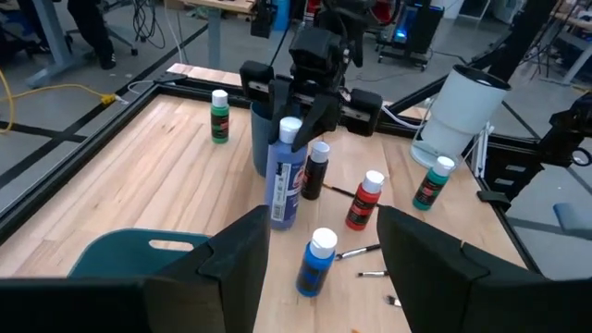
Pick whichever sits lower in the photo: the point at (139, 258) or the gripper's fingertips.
The point at (139, 258) is lower in the photo.
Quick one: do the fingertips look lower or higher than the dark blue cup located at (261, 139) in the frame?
In the frame, the fingertips appear lower than the dark blue cup located at (261, 139).
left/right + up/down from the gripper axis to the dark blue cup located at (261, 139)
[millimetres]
The gripper should go 70 millimetres to the left and 61 millimetres down.
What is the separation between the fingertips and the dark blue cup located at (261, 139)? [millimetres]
Around 373 millimetres, I'd say.
